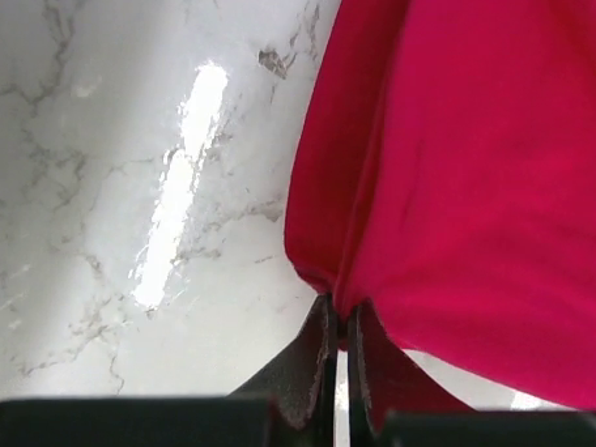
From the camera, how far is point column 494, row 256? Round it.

0.17 m.

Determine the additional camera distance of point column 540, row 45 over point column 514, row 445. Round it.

Around 0.12 m, I think.

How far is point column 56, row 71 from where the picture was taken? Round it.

Approximately 0.16 m.

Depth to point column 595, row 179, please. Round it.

0.16 m.

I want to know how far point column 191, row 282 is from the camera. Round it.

Close to 0.18 m.

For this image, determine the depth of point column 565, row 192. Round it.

Point column 565, row 192 sits about 0.16 m away.

